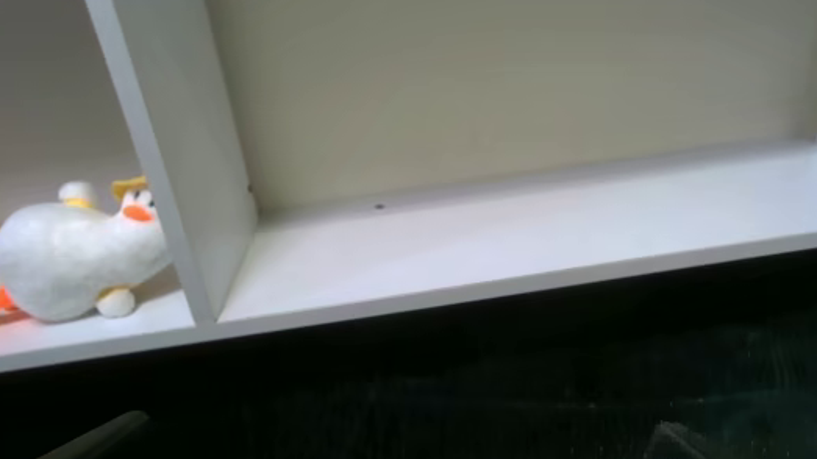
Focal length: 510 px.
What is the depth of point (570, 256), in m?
0.331
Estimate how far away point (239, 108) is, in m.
0.402
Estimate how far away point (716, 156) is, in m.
0.453
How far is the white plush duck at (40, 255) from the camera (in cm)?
30.9
